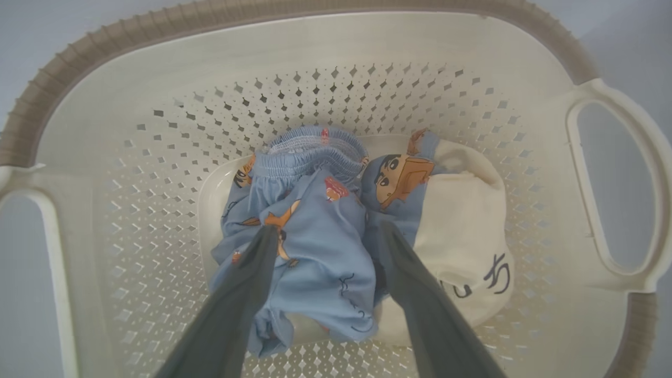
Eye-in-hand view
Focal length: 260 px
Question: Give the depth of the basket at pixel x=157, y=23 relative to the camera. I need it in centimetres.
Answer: About 12.2 cm

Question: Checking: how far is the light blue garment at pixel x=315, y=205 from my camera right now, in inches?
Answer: About 7.4 in

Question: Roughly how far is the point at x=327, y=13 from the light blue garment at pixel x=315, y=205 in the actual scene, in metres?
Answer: About 0.118 m

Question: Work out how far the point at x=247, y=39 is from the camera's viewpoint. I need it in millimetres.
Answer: About 142 mm

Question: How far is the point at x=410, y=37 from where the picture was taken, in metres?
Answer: About 0.158 m

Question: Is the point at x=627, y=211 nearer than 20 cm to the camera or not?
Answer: No

